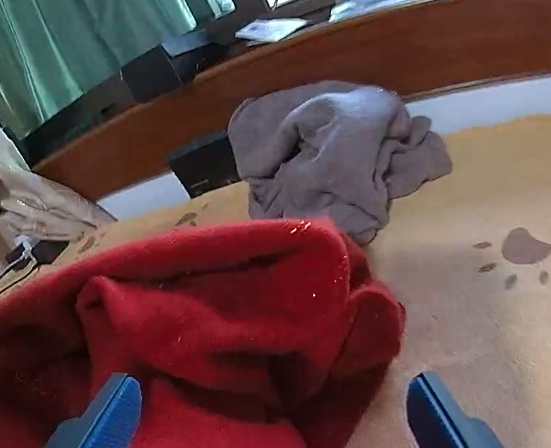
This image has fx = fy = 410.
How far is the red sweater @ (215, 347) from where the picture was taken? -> 16.6 centimetres.
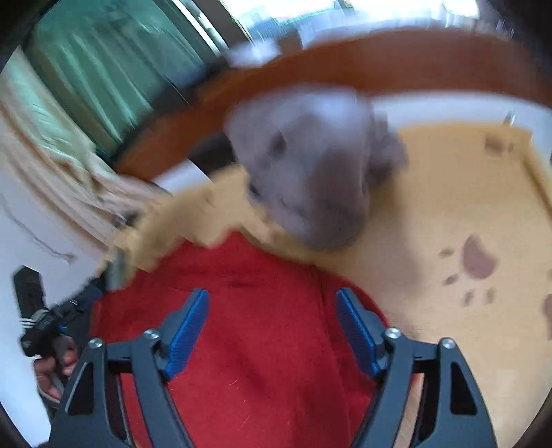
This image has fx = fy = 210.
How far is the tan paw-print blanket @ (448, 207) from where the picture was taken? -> 15.5 centimetres.
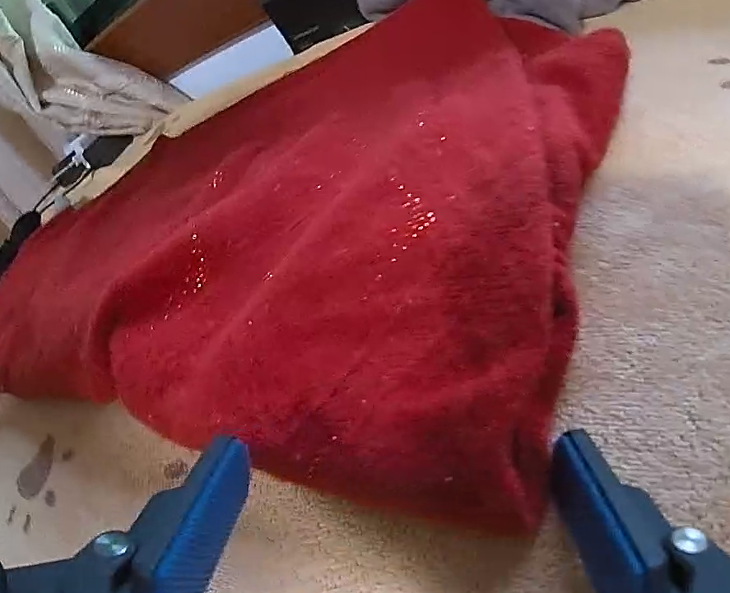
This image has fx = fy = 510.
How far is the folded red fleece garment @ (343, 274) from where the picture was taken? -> 15.2 centimetres.
